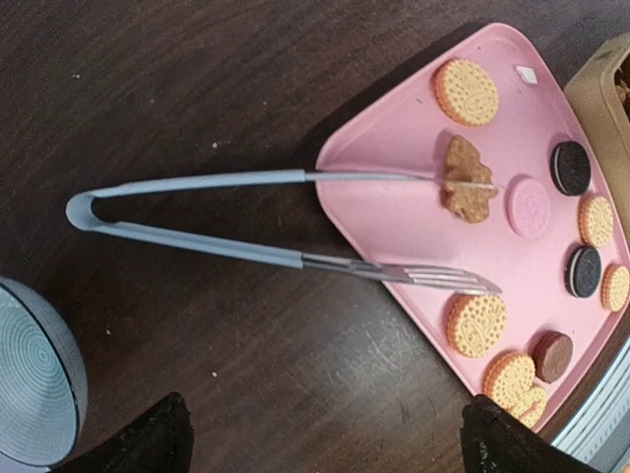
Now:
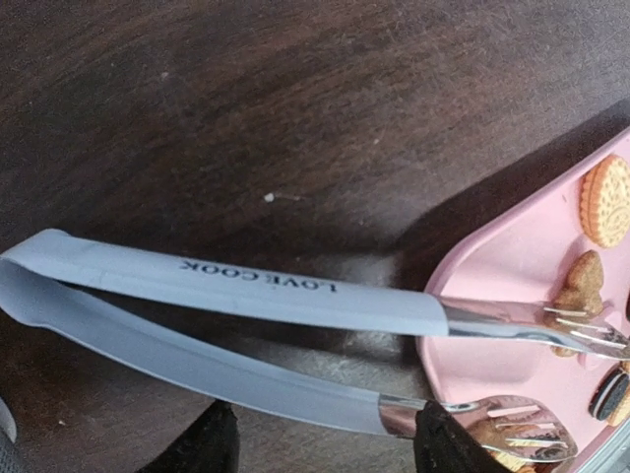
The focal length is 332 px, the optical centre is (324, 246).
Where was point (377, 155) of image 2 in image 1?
[267, 109]
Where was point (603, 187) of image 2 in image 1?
[447, 82]
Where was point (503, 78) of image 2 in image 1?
[340, 44]
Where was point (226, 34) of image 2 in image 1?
[177, 74]
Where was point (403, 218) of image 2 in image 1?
[292, 138]
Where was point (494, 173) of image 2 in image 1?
[350, 99]
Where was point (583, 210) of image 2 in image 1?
[442, 104]
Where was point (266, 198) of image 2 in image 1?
[213, 145]
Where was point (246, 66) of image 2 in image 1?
[190, 86]
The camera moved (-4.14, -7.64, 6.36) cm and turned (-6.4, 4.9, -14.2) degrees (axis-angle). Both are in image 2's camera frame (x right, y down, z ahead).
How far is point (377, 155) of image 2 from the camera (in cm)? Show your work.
Match in image 1: (267, 109)
Lens distortion: too large to triangulate
Depth by eye ≈ 10.2 cm
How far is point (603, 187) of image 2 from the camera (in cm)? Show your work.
Match in image 1: (447, 82)
Lens distortion: too large to triangulate
Depth by eye ≈ 11.5 cm
